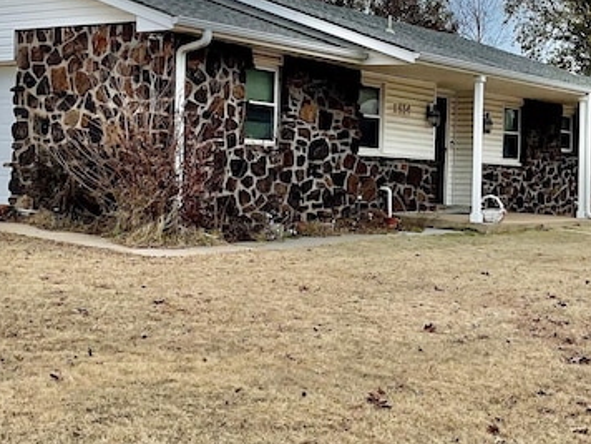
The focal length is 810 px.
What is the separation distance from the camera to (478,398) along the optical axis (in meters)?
4.29

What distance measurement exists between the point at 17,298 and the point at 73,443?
291 centimetres

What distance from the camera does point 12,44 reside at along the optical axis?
11.5 m

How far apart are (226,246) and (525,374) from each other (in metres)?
5.35

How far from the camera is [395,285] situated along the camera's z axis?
754 cm

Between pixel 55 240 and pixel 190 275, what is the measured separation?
241cm

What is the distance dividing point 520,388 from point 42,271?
4.43 metres

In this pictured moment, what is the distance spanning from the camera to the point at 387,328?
18.9ft

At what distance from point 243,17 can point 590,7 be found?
84.1 ft

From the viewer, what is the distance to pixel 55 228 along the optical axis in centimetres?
1016

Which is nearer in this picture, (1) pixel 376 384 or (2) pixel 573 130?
(1) pixel 376 384

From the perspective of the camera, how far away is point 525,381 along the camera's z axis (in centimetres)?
464

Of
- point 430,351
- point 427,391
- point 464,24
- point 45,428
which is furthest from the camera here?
point 464,24

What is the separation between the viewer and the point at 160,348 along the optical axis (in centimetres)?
498

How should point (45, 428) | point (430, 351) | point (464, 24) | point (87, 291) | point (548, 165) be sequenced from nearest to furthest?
point (45, 428) < point (430, 351) < point (87, 291) < point (548, 165) < point (464, 24)

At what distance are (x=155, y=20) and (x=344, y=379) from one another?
6.32 meters

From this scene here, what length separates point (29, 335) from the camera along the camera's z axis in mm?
5153

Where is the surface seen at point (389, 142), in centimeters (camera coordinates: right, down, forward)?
(162, -138, 1397)

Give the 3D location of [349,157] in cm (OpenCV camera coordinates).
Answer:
(86, -104, 1295)

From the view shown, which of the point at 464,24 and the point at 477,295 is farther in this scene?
the point at 464,24

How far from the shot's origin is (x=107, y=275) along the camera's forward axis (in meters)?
7.23

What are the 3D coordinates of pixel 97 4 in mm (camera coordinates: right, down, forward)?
(-2615, -2862, 10542)
